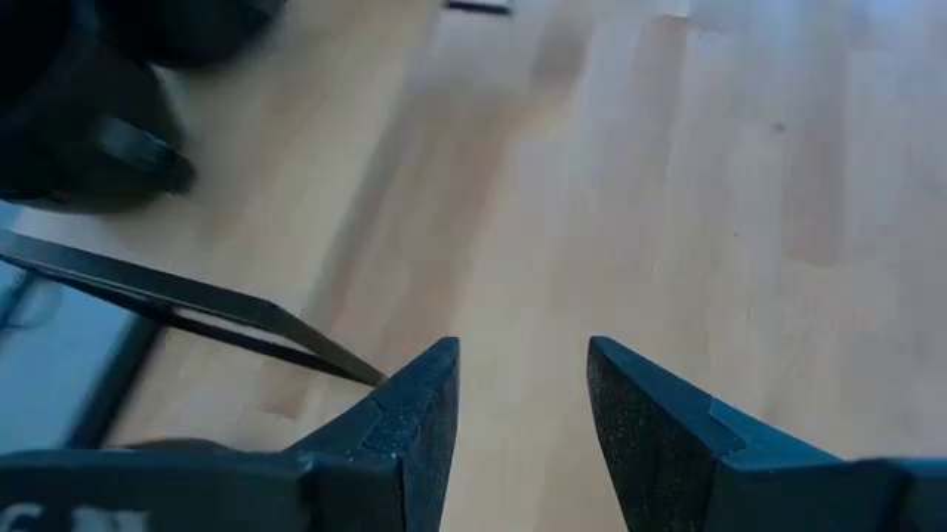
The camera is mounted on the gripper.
### How far apart are the jaw tips and the black-inside mug located at (93, 160)? A rough figure will do.
About 23 cm.

